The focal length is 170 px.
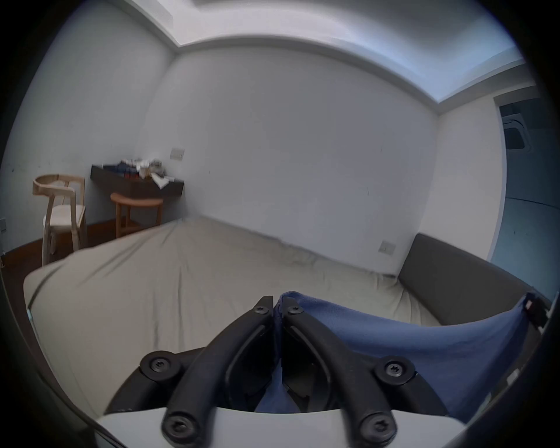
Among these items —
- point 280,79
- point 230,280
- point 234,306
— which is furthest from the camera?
point 280,79

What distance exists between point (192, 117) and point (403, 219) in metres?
2.272

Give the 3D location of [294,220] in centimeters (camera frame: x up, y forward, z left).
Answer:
(3.3, 138.6, -12.1)

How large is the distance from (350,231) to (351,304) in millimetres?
731

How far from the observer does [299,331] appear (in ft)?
0.232

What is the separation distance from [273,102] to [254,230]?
3.828 ft

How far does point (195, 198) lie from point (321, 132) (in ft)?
4.176

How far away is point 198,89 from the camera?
47.98 inches

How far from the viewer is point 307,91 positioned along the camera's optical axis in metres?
1.163

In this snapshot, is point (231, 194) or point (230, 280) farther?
point (231, 194)

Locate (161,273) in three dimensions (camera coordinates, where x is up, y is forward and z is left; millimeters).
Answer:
(-193, 537, 473)

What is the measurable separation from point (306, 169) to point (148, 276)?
126.4 cm

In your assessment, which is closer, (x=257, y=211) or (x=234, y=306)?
(x=234, y=306)

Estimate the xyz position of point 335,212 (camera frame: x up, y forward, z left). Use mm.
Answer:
(104, 1340, -459)

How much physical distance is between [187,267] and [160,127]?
1.706m

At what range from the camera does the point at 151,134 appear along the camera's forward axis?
1339 millimetres

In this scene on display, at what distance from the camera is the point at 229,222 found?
4.733ft

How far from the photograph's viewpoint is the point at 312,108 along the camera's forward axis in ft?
3.909

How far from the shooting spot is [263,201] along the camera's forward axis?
54.35 inches

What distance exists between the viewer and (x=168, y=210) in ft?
4.864

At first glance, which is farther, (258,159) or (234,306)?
(258,159)

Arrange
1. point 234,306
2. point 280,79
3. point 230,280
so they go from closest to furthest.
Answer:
point 234,306
point 230,280
point 280,79

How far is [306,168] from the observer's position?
1297mm
